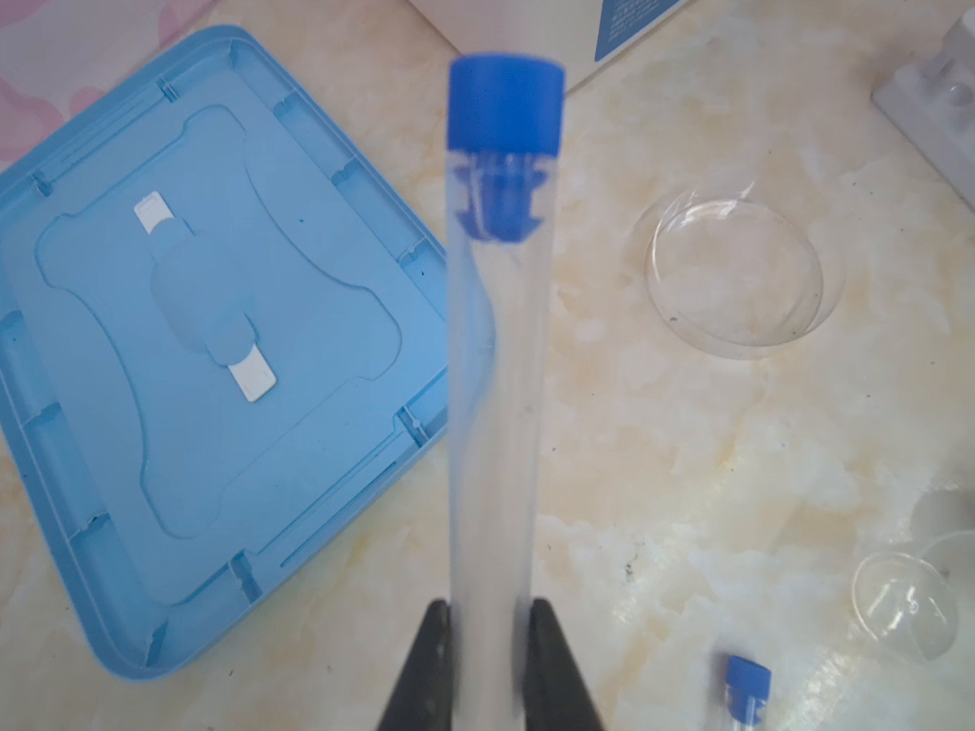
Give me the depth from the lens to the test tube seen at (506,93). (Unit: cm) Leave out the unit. 5.6
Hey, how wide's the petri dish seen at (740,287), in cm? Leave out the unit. 9.2
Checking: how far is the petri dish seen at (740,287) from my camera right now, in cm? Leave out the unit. 25.2
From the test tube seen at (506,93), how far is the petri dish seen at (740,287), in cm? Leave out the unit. 23.6
